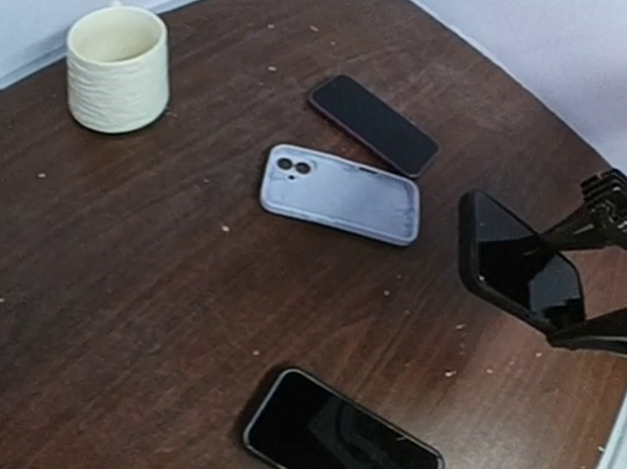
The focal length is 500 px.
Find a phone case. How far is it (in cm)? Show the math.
Pixel: (312, 187)
Endpoints: (264, 174), (418, 214)
Apparent size = sqrt((418 - 264)^2 + (214 - 174)^2) = 159 px
Actual size ≈ 15.4 cm
Distance from the camera = focal length * actual size / apparent size = 500 * 15.4 / 159 = 48.4 cm
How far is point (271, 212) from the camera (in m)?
0.440
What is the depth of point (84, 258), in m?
0.366
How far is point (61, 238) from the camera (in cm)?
36.6
